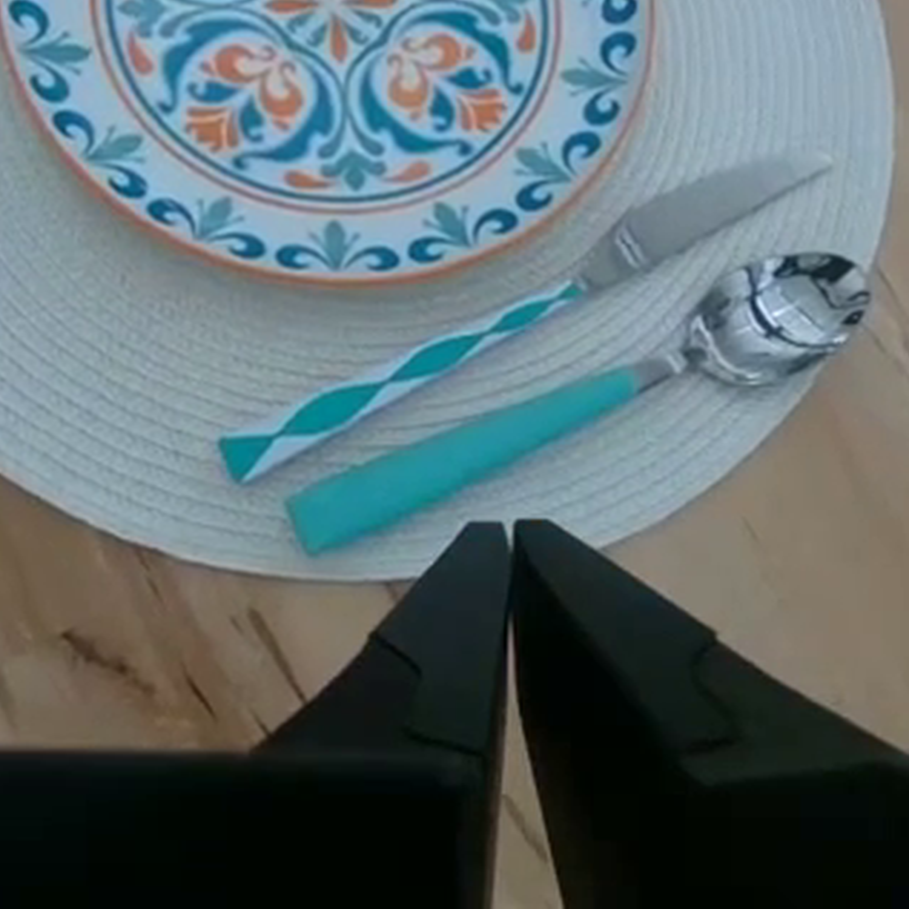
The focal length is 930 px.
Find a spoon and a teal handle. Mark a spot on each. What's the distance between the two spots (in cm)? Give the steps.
Spoon: at (784, 308), depth: about 27.9 cm
Teal handle: at (382, 491), depth: about 25.9 cm
Difference across the image: about 13.2 cm
Depth difference = 27.9 - 25.9 = 2.0 cm
Straight-line distance = sqrt(difference across the image^2 + depth difference^2) = sqrt(13.2^2 + 2.0^2) = 13.4 cm
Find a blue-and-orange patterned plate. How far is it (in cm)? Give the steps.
Position in the image: (331, 53)
Opposite edges: (18, 80), (643, 80)
Apparent span = 643 - 18 = 625 px
Physical span: about 19.0 cm
Distance = focal length * physical span / apparent span = 930 * 19.0 / 625 = 28.3 cm
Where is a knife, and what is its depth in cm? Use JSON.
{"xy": [701, 207], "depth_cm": 30.4}
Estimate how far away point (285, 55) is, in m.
0.292
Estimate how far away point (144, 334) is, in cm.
27.0
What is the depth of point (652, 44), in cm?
29.4
